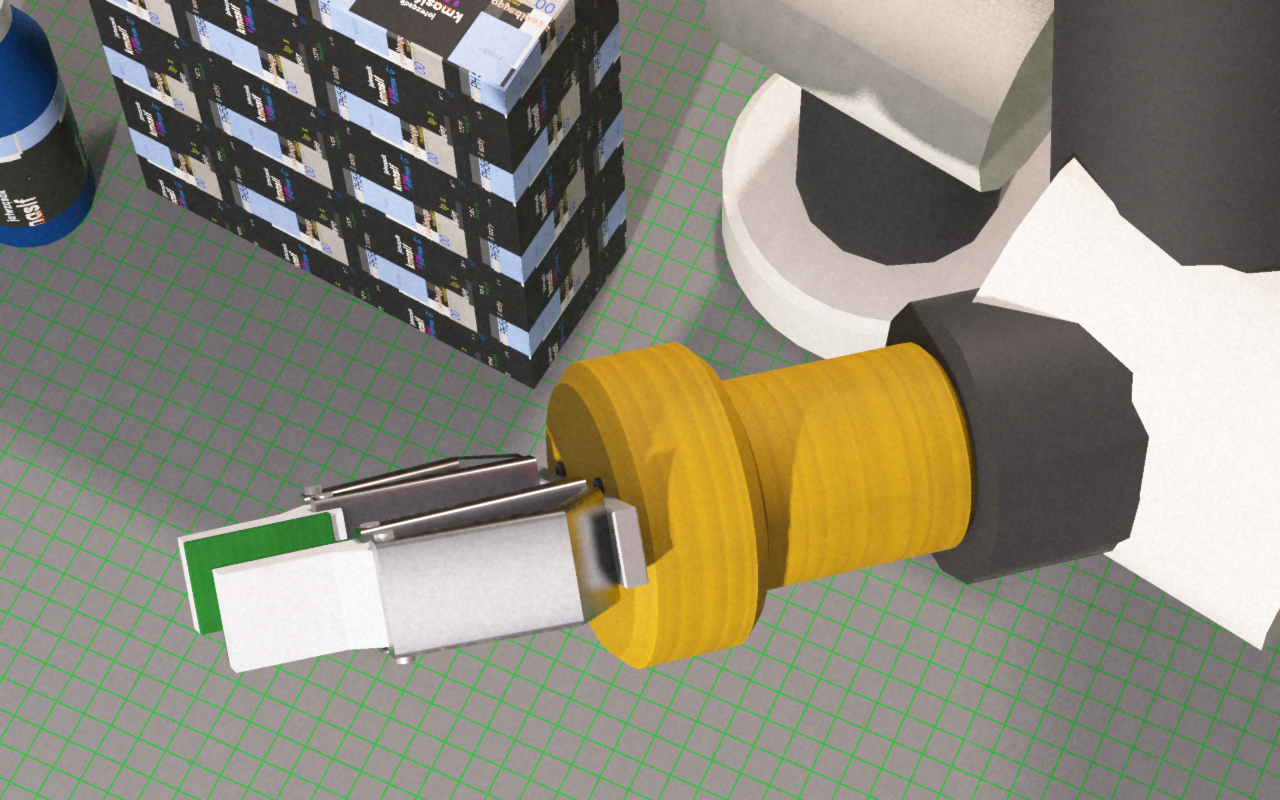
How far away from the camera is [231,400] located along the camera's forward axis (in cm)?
109.4

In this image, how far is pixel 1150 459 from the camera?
76.3 centimetres

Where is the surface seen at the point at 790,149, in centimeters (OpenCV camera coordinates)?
(5.3, -8.8, 109.5)

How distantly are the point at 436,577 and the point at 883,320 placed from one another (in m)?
0.39

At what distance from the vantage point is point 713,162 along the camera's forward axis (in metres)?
1.13

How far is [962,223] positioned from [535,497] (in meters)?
0.37

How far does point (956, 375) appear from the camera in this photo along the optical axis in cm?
76.4

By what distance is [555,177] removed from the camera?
3.280ft

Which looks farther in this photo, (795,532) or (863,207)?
(863,207)

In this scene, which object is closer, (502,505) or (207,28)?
(502,505)

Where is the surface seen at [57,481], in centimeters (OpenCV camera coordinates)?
(-20.3, 2.8, 108.1)

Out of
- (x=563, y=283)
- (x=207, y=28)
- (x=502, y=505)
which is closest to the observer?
(x=502, y=505)

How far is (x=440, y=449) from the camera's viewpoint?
3.557 feet

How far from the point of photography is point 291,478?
108.0 centimetres

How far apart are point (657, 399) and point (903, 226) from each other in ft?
1.08

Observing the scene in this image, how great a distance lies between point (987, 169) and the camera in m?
0.96

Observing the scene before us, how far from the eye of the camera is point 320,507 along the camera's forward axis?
766 mm

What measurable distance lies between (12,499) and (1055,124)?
0.44m

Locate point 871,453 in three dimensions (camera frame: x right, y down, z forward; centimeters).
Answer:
(5.6, 1.3, 75.2)

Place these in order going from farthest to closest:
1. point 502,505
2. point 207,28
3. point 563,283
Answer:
point 563,283 > point 207,28 > point 502,505

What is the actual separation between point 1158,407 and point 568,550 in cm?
15.8

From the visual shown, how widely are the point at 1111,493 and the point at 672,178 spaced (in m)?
0.40

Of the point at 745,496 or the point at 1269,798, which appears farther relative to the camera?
the point at 1269,798
